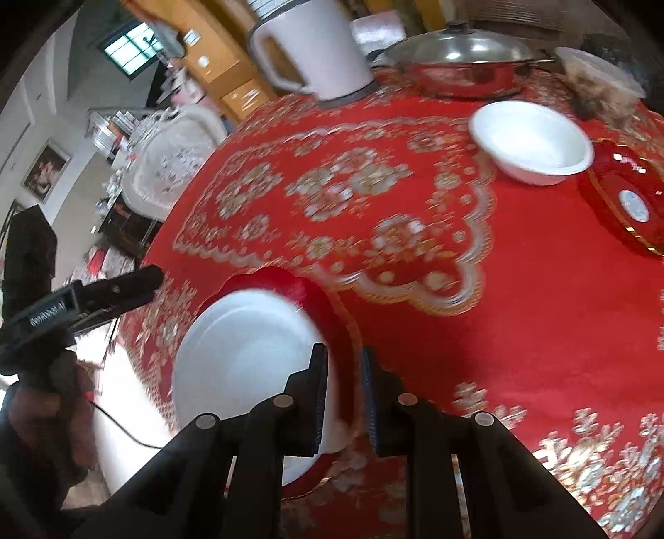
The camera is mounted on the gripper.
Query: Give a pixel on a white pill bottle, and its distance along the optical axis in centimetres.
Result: Not in frame.
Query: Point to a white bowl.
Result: column 531, row 141
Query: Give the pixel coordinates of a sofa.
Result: Sofa not found.
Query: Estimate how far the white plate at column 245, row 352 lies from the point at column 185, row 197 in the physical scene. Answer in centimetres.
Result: ~58.8 centimetres.
